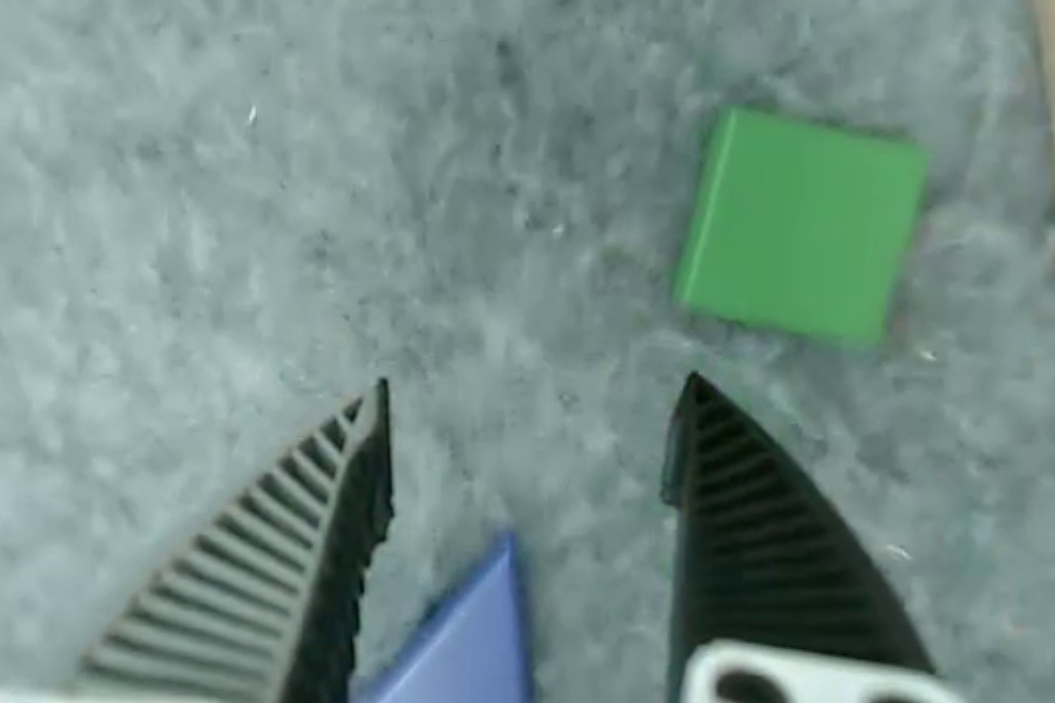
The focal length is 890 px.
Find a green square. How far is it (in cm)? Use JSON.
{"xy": [806, 206], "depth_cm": 15.1}
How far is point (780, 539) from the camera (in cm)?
9.4
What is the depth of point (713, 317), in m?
0.162
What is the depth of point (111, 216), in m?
0.160
